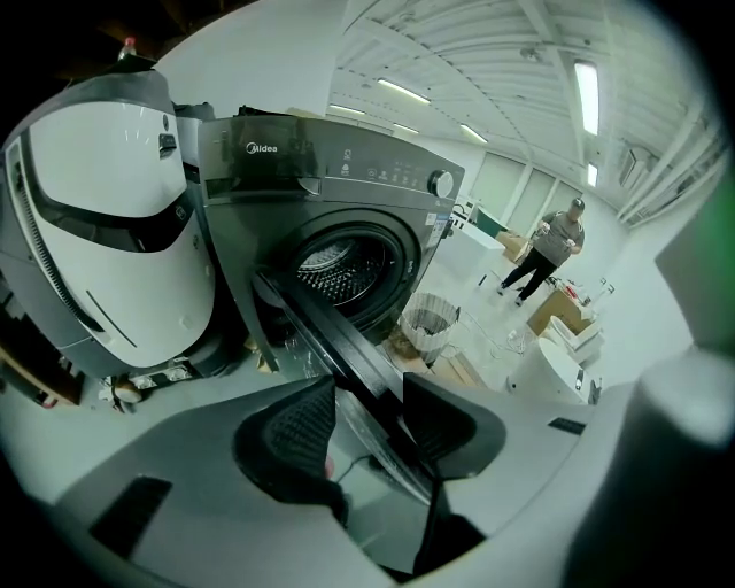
[request] In this image, which is closer: the point at (x=516, y=341) or the drum located at (x=343, y=258)?
[reply] The drum located at (x=343, y=258)
[request] Tell which is farther away: the point at (x=418, y=341) or the point at (x=485, y=362).
[reply] The point at (x=485, y=362)
[request] Where along the depth axis is the point at (x=245, y=244), counting from the camera?
[reply] 0.29 meters
